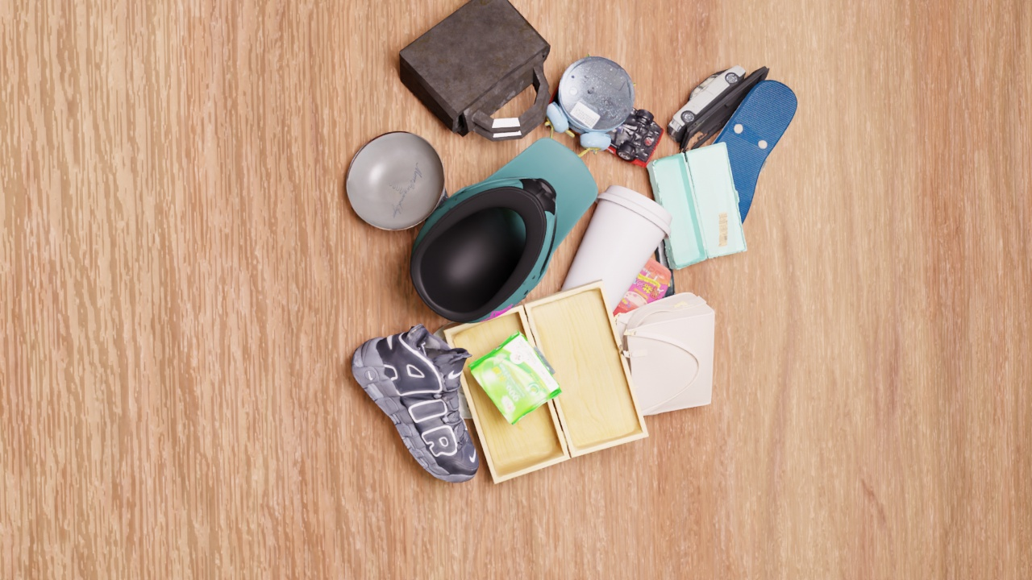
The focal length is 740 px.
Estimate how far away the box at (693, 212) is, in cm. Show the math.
Opposite edges: (685, 152), (709, 258)
Actual size across the view ≈ 18.1 cm
Size in pixels = √((709 - 685)² + (258 - 152)²) = 109 px
Distance = focal length · actual size / size in pixels = 740 · 18.1 / 109 = 122.9 cm
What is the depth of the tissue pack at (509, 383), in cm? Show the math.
Opposite edges: (496, 347), (539, 407)
Actual size across the view ≈ 10.7 cm
Size in pixels = √((539 - 496)² + (407 - 347)²) = 74 px
Distance = focal length · actual size / size in pixels = 740 · 10.7 / 74 = 107.0 cm
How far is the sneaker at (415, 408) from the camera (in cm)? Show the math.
Opposite edges: (368, 339), (472, 478)
Actual size across the view ≈ 24.7 cm
Size in pixels = √((472 - 368)² + (478 - 339)²) = 174 px
Distance = focal length · actual size / size in pixels = 740 · 24.7 / 174 = 105.0 cm
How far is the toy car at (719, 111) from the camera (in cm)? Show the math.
Opposite edges: (754, 70), (684, 151)
Actual size across the view ≈ 18.0 cm
Size in pixels = √((754 - 684)² + (151 - 70)²) = 107 px
Distance = focal length · actual size / size in pixels = 740 · 18.0 / 107 = 124.5 cm
